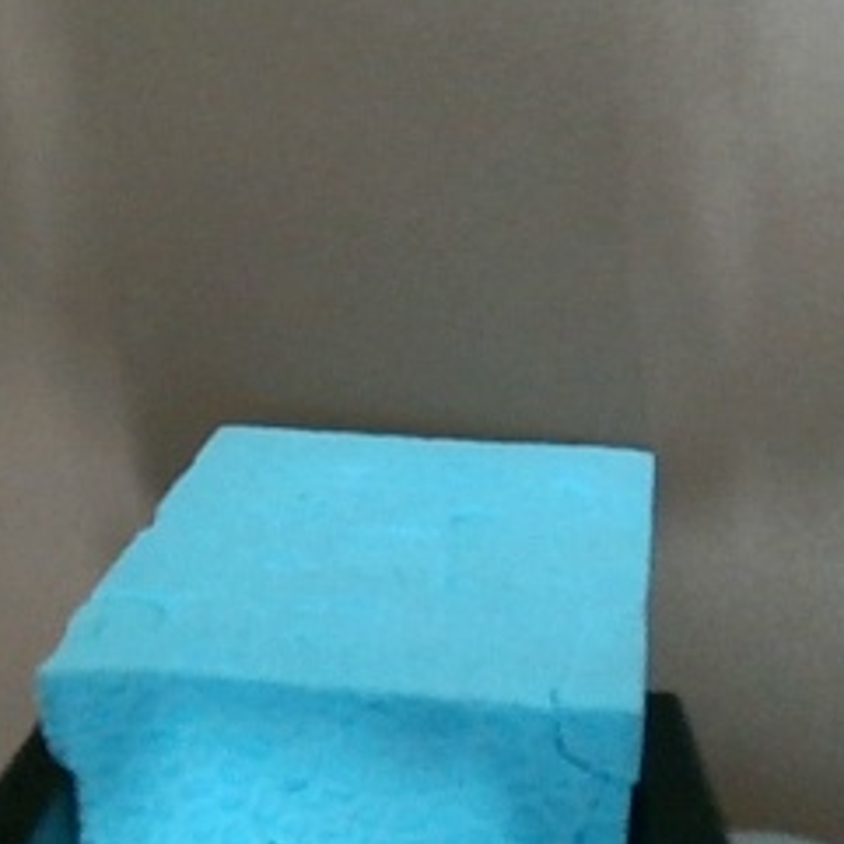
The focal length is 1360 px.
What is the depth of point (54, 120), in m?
0.184
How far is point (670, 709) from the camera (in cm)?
15.2
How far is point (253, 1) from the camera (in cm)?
17.4
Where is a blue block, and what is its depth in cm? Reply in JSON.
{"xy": [341, 709], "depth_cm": 12.5}
